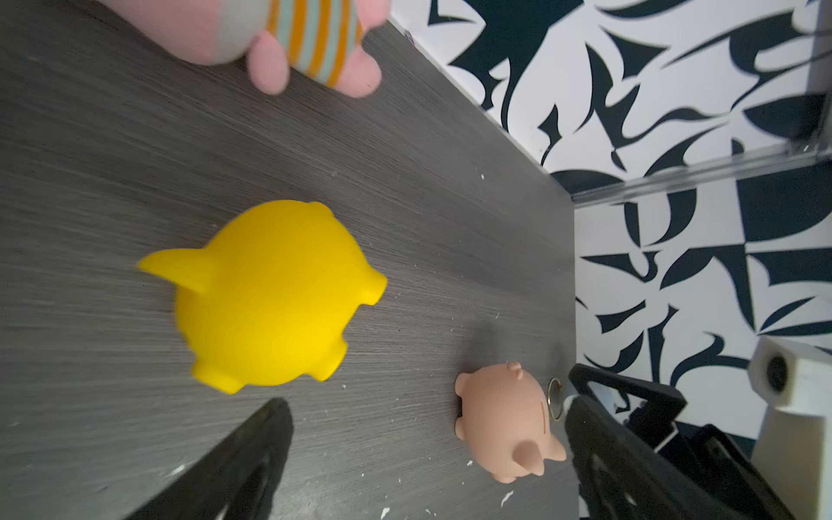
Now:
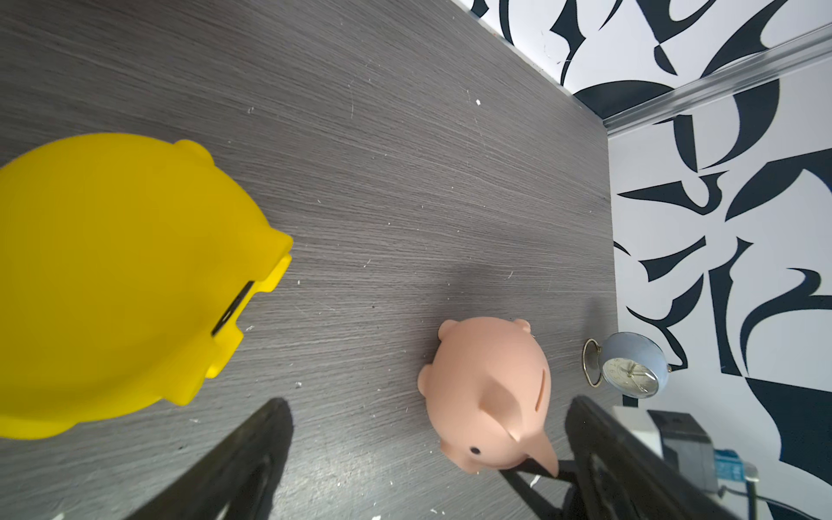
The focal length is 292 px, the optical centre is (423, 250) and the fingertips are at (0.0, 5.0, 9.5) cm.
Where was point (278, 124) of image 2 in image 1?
[350, 185]
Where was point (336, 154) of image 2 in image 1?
[385, 210]
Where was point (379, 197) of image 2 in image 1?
[410, 244]
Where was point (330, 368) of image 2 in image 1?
[365, 376]
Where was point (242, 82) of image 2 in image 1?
[331, 153]
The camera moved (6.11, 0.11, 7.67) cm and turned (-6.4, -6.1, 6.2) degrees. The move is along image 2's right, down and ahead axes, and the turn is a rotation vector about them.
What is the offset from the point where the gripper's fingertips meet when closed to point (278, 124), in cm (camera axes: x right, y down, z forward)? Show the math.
Match in image 1: (350, 185)
Lens distortion: small
With the camera's turn undone = (350, 185) rotated by (6.4, 6.1, -6.2) degrees = (372, 158)
Shift in x = 372 − 278 = 94 px
Pixels from centre = 372 − 423 = -51 px
Depth = (focal length × move right − pixels from centre × move ahead) ÷ shift = (292 × 6.11 − (-51) × 7.67) ÷ 94 = (1784.12 − (-391.17)) ÷ 94 = 2175.29 ÷ 94 = 23.1 cm
Right of the camera ≈ -11.6 cm
Down from the camera ≈ -9.4 cm
Offset = (right, down, depth) − fingertips = (-11.6, -9.4, 23.1) − (0.0, 5.0, 9.5) = (-11.6, -14.4, 13.6) cm
Is that point where the fingertips would close? no
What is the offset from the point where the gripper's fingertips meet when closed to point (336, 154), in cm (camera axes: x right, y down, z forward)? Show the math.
Match in image 1: (385, 210)
Lens distortion: small
With the camera's turn undone = (385, 210) rotated by (6.4, 6.1, -6.2) degrees = (410, 179)
Shift in x = 410 − 336 = 74 px
Pixels from centre = 410 − 423 = -13 px
Depth = (focal length × move right − pixels from centre × move ahead) ÷ shift = (292 × 6.11 − (-13) × 7.67) ÷ 74 = (1784.12 − (-99.71)) ÷ 74 = 1883.83 ÷ 74 = 25.5 cm
Right of the camera ≈ -7.6 cm
Down from the camera ≈ -7.8 cm
Offset = (right, down, depth) − fingertips = (-7.6, -7.8, 25.5) − (0.0, 5.0, 9.5) = (-7.6, -12.8, 16.0) cm
Is that point where the fingertips would close? no
